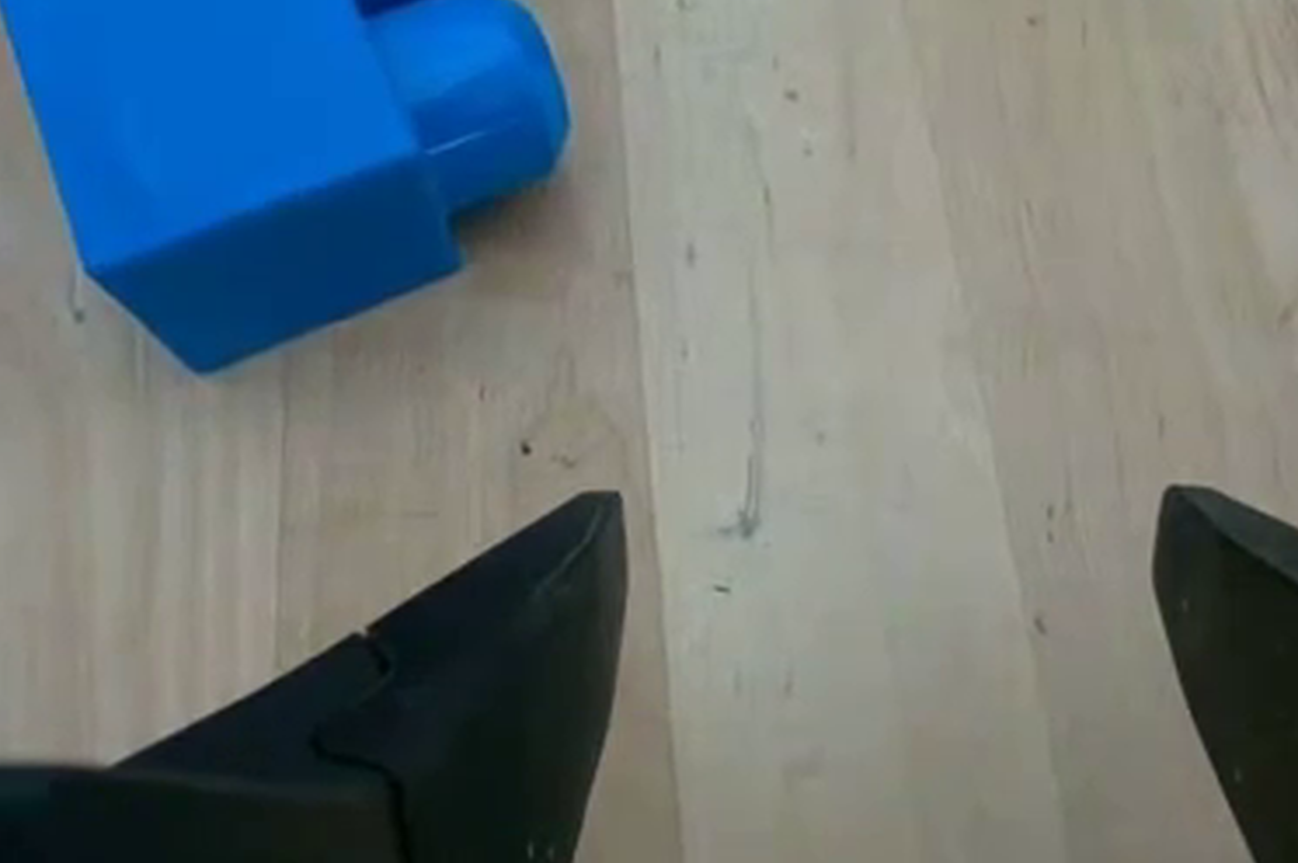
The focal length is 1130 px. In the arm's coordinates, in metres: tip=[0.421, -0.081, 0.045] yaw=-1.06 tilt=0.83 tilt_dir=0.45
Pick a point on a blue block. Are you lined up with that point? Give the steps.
Blue block: at (297, 92)
Spot straight below the gripper: (836, 625)
Offset right in the image ≈ -0.068 m
Offset up in the image ≈ 0.053 m
Image right, in the arm's axes = (cos(yaw), sin(yaw)) = (cos(-1.06), sin(-1.06)) = (0.489, -0.872)
Image up, in the arm's axes = (-sin(yaw), cos(yaw)) = (0.872, 0.489)
Move = offset right * image right + offset up * image up = -0.068 * (0.489, -0.872) + 0.053 * (0.872, 0.489) = (0.013, 0.085) m
Target = tip + move = (0.421, -0.081) + (0.013, 0.085) = (0.434, 0.004) m
Distance to move = sqrt(0.013^2 + 0.085^2) = 0.086 m
Lined up (within 0.02 m)? 0.086 >= 0.02, so no
